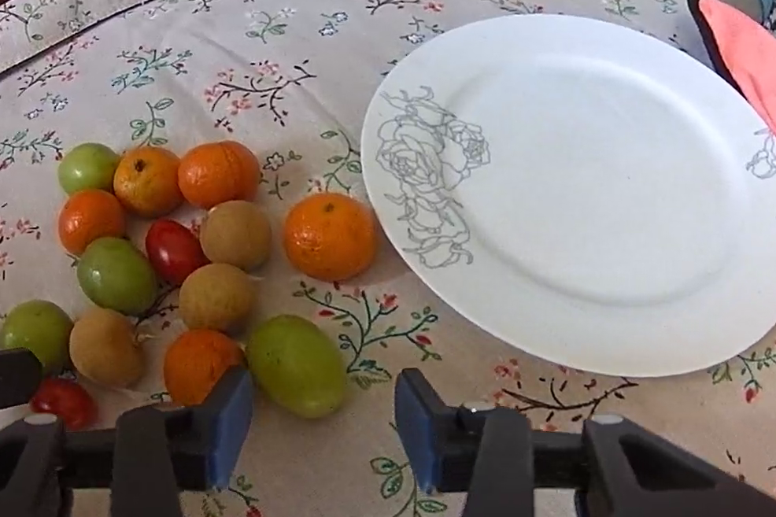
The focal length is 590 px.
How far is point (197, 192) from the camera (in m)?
0.23
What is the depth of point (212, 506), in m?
0.18
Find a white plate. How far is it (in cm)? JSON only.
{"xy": [567, 177], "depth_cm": 23.7}
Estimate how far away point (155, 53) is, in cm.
32.7
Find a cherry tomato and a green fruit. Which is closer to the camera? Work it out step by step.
Cherry tomato: at (173, 248), depth ≈ 22.4 cm
Green fruit: at (296, 365), depth ≈ 18.1 cm
Depths: 18.1 < 22.4
Closer: green fruit
